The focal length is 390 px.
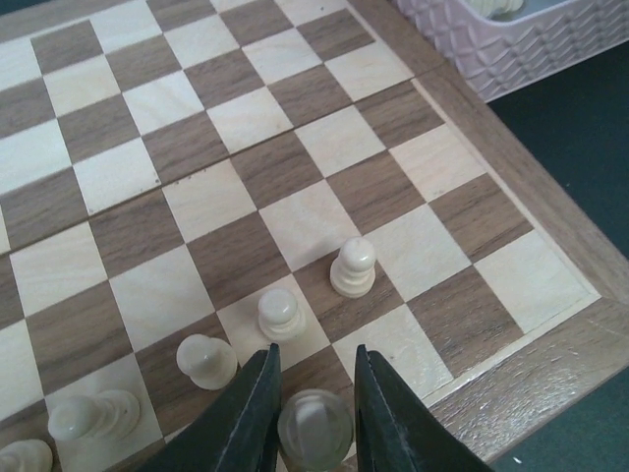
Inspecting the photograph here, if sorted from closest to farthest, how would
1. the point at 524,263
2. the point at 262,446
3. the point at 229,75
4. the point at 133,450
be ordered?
the point at 262,446
the point at 133,450
the point at 524,263
the point at 229,75

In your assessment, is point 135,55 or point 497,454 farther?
point 135,55

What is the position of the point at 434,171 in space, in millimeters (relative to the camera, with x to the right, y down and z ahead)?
(49, -28, 160)

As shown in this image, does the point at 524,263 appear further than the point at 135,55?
No

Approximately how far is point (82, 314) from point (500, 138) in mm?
181

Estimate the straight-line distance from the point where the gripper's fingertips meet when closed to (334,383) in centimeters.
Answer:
3.6

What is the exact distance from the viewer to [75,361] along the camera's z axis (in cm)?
13.0

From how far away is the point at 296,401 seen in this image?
0.268 ft

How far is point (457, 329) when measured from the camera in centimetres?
13.4

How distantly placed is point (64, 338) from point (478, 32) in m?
0.204

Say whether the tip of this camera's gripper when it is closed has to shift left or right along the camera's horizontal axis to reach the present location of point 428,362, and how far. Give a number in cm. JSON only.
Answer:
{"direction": "right", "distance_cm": 3.7}

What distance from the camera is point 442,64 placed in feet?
0.605

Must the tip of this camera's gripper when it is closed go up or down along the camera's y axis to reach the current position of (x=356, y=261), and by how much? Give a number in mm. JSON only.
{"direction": "up", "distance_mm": 26}

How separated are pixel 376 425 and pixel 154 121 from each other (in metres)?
0.158

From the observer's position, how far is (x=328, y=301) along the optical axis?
0.138m

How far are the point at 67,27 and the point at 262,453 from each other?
0.228 metres

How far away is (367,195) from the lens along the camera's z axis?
6.13 inches

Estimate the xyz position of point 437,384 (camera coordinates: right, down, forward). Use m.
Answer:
(0.040, 0.048, 0.127)

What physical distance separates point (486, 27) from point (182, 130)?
13.8 cm

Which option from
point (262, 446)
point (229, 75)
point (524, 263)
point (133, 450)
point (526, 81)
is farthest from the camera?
point (526, 81)

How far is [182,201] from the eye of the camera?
155 mm

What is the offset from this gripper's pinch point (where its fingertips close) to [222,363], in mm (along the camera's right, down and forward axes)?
(-29, 4, 20)

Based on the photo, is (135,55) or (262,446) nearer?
(262,446)

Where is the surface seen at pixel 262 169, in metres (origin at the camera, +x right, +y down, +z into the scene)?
(-0.022, -0.029, 0.160)

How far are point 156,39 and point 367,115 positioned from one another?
4.53 inches

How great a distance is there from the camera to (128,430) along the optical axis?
11.9cm

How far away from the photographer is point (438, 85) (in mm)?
179
